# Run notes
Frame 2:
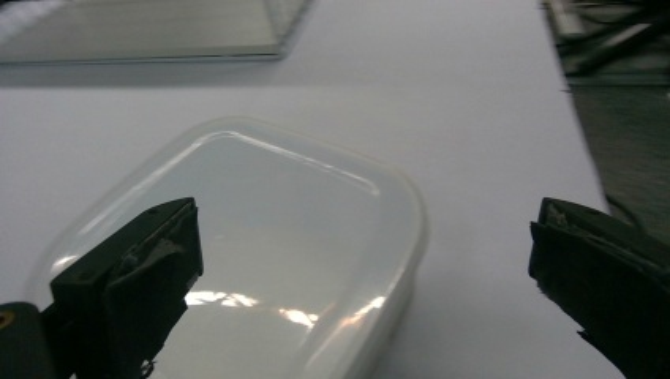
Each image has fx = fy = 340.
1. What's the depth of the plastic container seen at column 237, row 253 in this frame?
20.2 cm
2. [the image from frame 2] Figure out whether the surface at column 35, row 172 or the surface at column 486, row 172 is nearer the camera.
the surface at column 486, row 172
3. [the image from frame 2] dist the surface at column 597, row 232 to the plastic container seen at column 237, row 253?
17.4 cm
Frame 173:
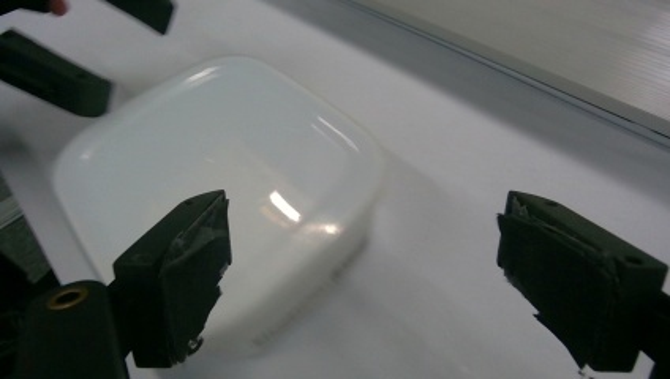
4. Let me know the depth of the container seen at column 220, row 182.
21.8 cm
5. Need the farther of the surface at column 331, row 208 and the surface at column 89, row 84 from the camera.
the surface at column 331, row 208
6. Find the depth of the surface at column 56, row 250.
20.0 cm
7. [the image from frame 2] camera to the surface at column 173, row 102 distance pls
32.0 cm
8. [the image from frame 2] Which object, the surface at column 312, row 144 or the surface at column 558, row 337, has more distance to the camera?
the surface at column 312, row 144
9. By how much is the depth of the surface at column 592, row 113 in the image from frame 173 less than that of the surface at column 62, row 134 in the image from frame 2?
9.4 cm
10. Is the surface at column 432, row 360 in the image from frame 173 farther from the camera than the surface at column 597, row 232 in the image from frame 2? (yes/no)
yes
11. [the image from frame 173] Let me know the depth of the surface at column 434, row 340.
15.9 cm
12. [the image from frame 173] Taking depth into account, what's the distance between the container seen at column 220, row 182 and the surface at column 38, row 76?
10.1 cm
